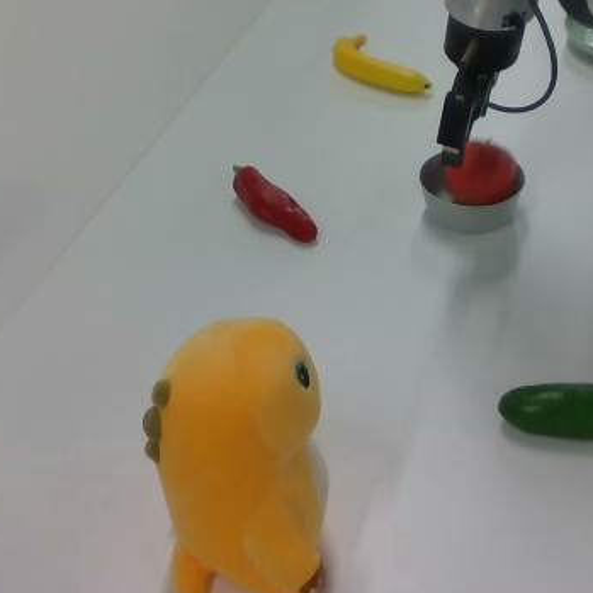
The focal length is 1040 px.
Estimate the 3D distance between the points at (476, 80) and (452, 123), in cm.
4.8
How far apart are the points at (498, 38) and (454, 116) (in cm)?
8.8
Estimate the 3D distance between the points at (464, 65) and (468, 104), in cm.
4.0
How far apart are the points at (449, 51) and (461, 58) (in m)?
0.017
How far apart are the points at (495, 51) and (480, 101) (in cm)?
6.5
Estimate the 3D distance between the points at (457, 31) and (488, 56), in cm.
3.8
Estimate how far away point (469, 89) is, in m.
1.019
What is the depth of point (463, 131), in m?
1.021
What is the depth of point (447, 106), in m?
1.013
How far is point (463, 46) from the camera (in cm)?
100.0
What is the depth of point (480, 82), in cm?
102.3
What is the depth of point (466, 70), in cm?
101.5
